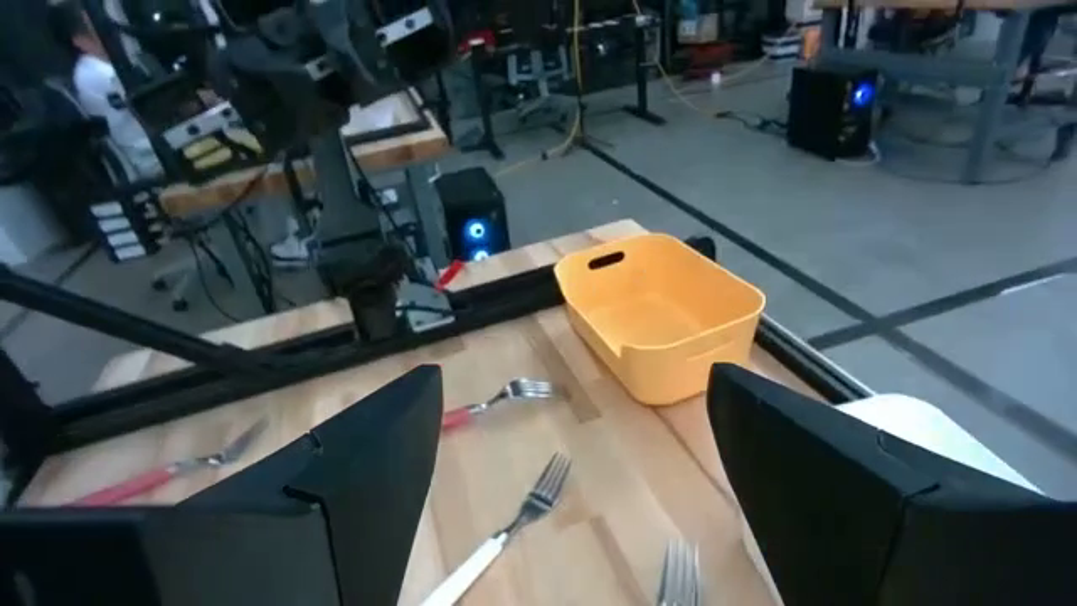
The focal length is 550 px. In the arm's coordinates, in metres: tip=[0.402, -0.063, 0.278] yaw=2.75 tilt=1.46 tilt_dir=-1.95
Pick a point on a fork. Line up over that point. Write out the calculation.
Fork: pixel (541, 502)
Going straight down, the gripper lands: below the picture
Gap right in the picture ~ -0.046 m
Gap up in the picture ~ 0.221 m
Picture right, in the arm's axes = (cos(yaw), sin(yaw)) = (cos(2.75), sin(2.75)) = (-0.924, 0.382)
Picture up, in the arm's axes = (-sin(yaw), cos(yaw)) = (-0.382, -0.924)
Move = gap right * picture right + gap up * picture up = -0.046 * (-0.924, 0.382) + 0.221 * (-0.382, -0.924) = (-0.042, -0.222) m
Goal = tip + move = (0.402, -0.063) + (-0.042, -0.222) = (0.360, -0.285) m
Length of the move = sqrt((-0.042)**2 + (-0.222)**2) = 0.226 m
Lined up before the move (within 0.02 m)? 0.226 >= 0.02, so no
